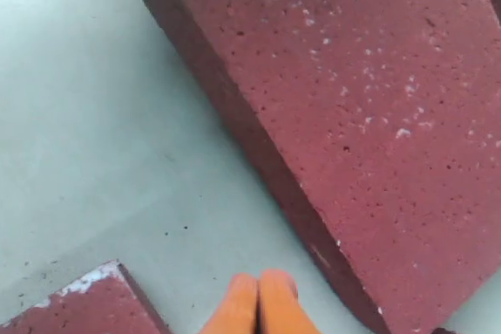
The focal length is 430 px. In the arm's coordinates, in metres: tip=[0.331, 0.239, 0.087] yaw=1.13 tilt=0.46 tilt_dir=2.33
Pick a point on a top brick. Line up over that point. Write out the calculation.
Top brick: at (386, 119)
Going straight down, the gripper lands at: (221, 269)
Error right in the picture ≈ 0.066 m
Error up in the picture ≈ 0.070 m
Picture right, in the arm's axes = (cos(yaw), sin(yaw)) = (cos(1.13), sin(1.13)) = (0.427, 0.904)
Picture up, in the arm's axes = (-sin(yaw), cos(yaw)) = (-0.904, 0.427)
Move = error right × picture right + error up × picture up = 0.066 × (0.427, 0.904) + 0.070 × (-0.904, 0.427) = (-0.035, 0.090) m
Goal = tip + move = (0.331, 0.239) + (-0.035, 0.090) = (0.296, 0.329) m
Distance to move = √((-0.035)² + 0.090²) = 0.097 m
Lined up before moving (within 0.02 m)? 0.097 ≥ 0.02, so no
